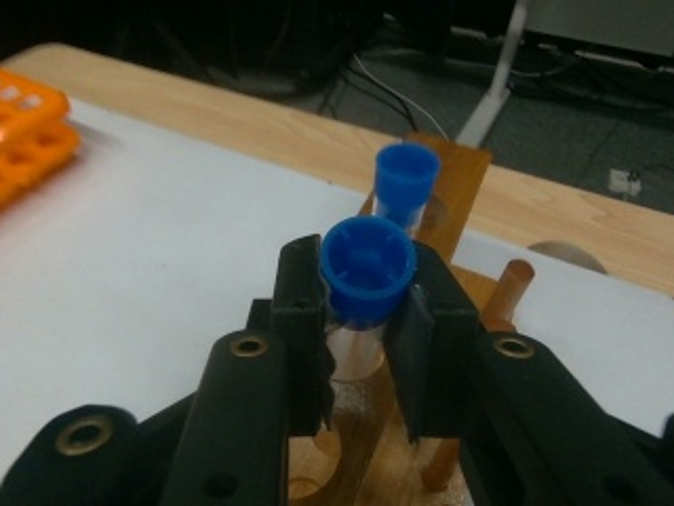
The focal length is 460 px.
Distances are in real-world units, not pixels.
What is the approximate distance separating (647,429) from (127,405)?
0.735ft

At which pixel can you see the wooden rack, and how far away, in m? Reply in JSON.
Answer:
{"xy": [458, 178], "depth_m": 0.175}

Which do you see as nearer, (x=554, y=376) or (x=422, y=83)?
(x=554, y=376)

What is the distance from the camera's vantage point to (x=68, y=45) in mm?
1204

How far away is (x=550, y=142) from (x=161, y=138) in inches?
54.28

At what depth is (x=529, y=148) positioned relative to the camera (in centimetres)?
141.3

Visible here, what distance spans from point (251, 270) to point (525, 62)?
1803 millimetres

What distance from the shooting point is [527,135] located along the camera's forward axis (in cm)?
145.7

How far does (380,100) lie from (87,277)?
1463mm

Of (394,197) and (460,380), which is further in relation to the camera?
(394,197)

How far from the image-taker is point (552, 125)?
1502mm

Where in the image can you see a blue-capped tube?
(369, 266)

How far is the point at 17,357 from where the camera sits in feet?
0.687

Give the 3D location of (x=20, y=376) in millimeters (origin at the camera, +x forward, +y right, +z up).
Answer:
(204, -148, -58)

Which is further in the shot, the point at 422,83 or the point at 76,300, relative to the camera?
the point at 422,83

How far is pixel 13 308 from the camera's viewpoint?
0.748ft

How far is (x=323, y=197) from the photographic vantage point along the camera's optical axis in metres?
0.293

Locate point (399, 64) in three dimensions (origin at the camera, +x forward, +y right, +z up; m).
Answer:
(1.750, 0.233, 0.716)

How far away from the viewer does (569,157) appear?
1395 millimetres
